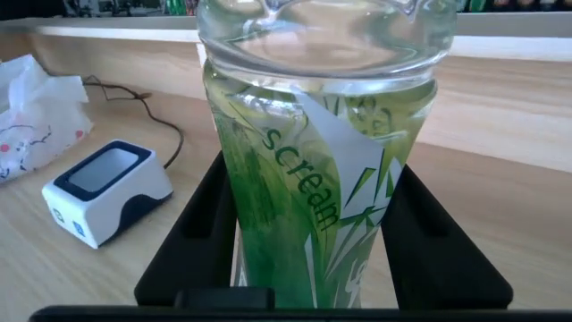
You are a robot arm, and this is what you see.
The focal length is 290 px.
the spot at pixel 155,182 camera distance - 34.4 centimetres
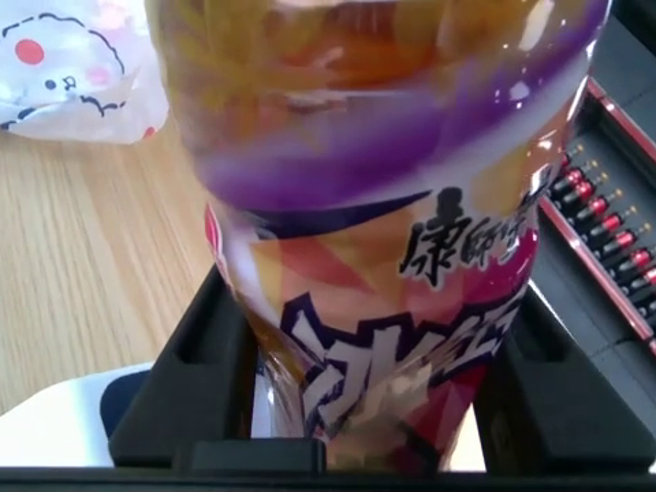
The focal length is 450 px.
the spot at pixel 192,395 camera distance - 7.3 centimetres
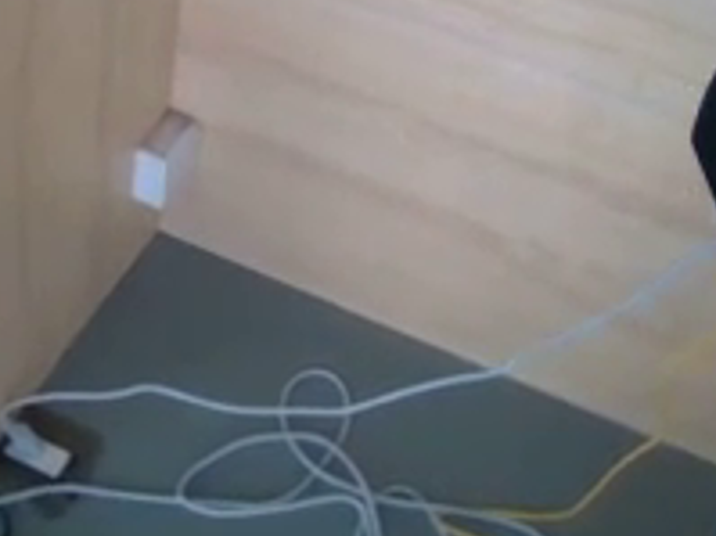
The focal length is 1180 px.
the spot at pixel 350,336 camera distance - 136.2 centimetres
